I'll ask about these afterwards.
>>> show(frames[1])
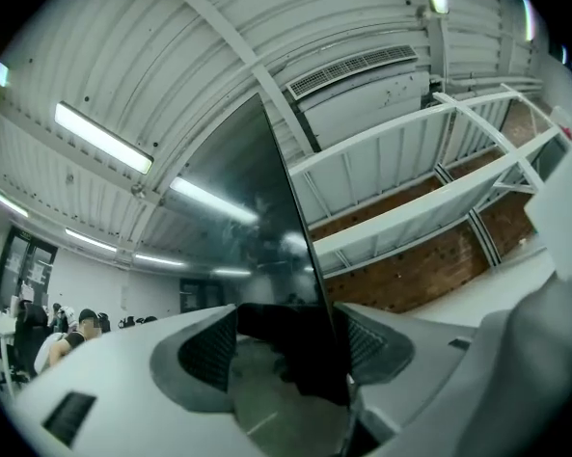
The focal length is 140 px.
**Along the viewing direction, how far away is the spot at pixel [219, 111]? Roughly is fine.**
about 1103 millimetres

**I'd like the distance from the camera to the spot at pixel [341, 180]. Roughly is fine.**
about 818 millimetres

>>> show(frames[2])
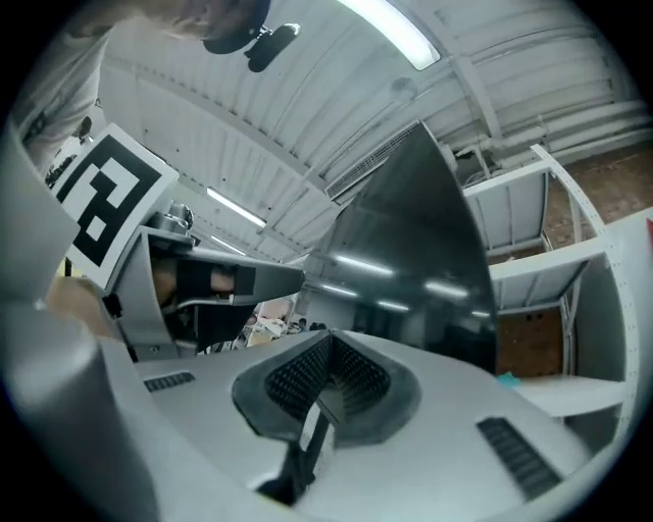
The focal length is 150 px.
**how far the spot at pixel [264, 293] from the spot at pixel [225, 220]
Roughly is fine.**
about 4701 millimetres

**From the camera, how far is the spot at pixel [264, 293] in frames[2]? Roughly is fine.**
about 99 millimetres

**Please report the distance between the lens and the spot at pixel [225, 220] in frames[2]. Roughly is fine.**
about 3738 millimetres

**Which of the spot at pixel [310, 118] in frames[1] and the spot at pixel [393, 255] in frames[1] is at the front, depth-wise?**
the spot at pixel [393, 255] in frames[1]

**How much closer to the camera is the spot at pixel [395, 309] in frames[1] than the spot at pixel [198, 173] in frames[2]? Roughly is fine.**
1620 millimetres

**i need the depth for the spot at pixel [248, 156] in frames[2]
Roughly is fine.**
about 1864 millimetres

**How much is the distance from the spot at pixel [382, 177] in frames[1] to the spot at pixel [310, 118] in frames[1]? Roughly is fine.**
about 775 millimetres

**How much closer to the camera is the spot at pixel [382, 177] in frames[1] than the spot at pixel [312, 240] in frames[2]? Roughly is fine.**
2648 millimetres

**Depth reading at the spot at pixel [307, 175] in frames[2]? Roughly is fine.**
about 1693 millimetres

